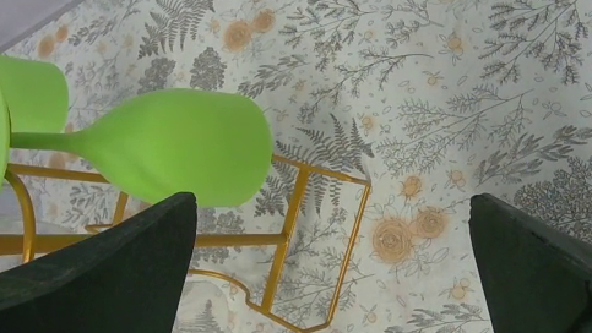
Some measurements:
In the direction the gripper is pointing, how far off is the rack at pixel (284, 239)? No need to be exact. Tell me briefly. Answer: 15 centimeters forward.
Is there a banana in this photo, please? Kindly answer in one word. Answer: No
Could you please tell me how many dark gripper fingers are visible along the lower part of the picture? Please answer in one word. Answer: Two
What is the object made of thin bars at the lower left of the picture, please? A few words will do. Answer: A gold-coloured wire rack
